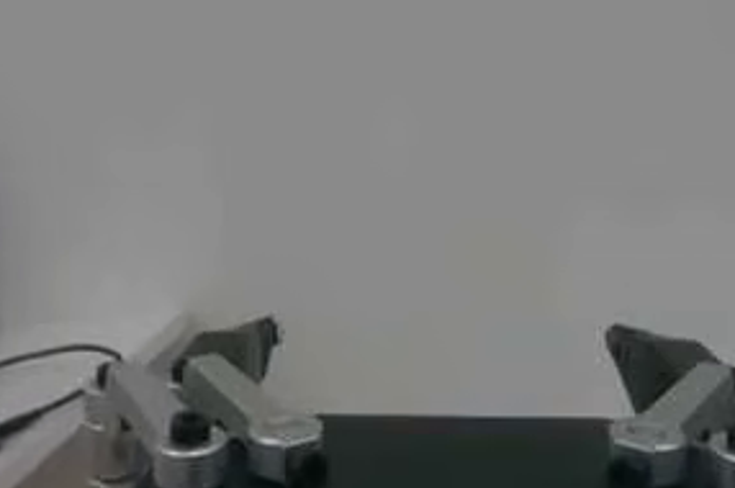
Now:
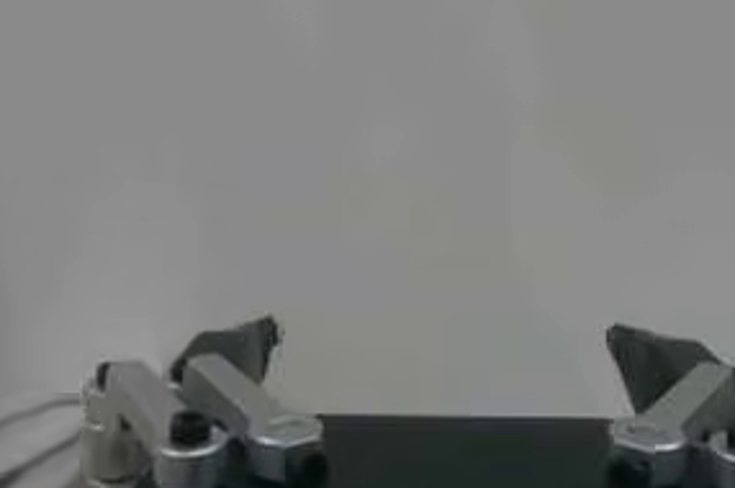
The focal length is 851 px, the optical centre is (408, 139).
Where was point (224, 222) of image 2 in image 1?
[248, 190]
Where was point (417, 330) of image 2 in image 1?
[422, 318]
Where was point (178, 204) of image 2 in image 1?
[205, 167]
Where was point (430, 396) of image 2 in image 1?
[426, 383]
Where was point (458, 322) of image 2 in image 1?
[462, 316]
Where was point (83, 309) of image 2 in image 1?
[102, 255]
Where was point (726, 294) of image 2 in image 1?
[723, 324]
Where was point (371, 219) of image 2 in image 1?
[391, 207]
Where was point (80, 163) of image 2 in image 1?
[115, 114]
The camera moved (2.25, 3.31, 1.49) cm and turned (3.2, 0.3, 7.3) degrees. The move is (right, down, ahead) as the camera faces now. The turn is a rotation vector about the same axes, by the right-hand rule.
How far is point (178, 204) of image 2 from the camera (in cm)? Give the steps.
In image 1: (205, 167)
Lens distortion: small
Corrected for the turn = (205, 167) rotated by (-3.2, -0.3, -7.3) degrees = (208, 241)
Shift in y = 241 - 204 = 37 px
Pixels from centre = 241 - 139 = 102 px
Depth = (focal length × move down - pixels from centre × move ahead) / shift = (851 × 3.31 - 102 × 1.49) / 37 = (2816.81 - 151.98) / 37 = 2664.83 / 37 = 72.0 cm
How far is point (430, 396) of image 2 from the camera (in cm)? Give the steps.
In image 1: (426, 383)
Lens distortion: small
Corrected for the turn = (426, 383) rotated by (-3.2, -0.3, -7.3) degrees = (456, 431)
Shift in y = 431 - 396 = 35 px
Pixels from centre = 431 - 139 = 292 px
Depth = (focal length × move down - pixels from centre × move ahead) / shift = (851 × 3.31 - 292 × 1.49) / 35 = (2816.81 - 435.08) / 35 = 2381.73 / 35 = 68.0 cm
